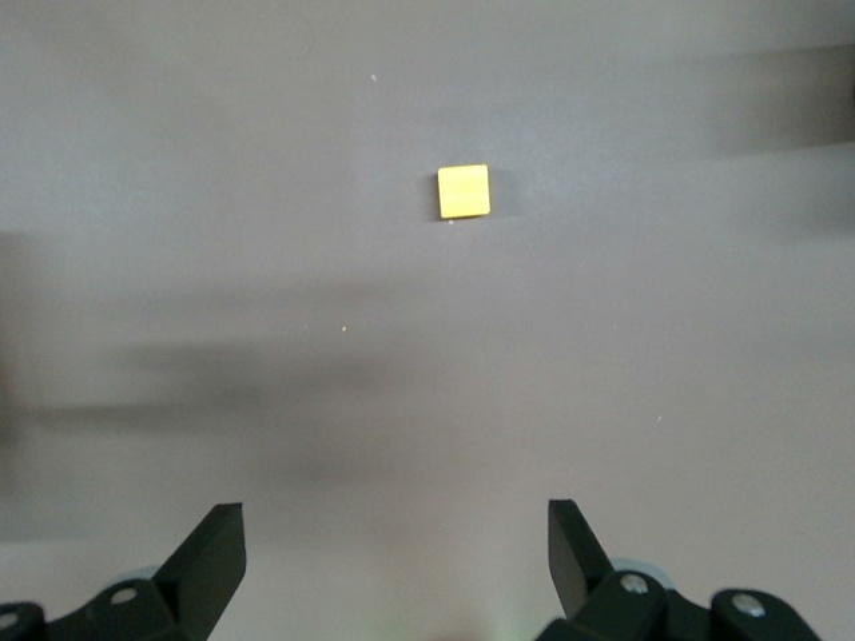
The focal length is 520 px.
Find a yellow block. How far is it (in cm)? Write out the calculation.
Pixel: (464, 186)
Opposite edges: (462, 166), (466, 216)
Span in pixels = sqrt((466 - 462)**2 + (216 - 166)**2) = 50 px
Actual span ~ 5.1 cm
Distance = focal length * actual span / span in pixels = 520 * 5.1 / 50 = 53.0 cm
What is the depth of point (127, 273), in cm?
58.9
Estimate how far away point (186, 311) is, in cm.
59.8
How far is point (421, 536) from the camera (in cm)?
65.3
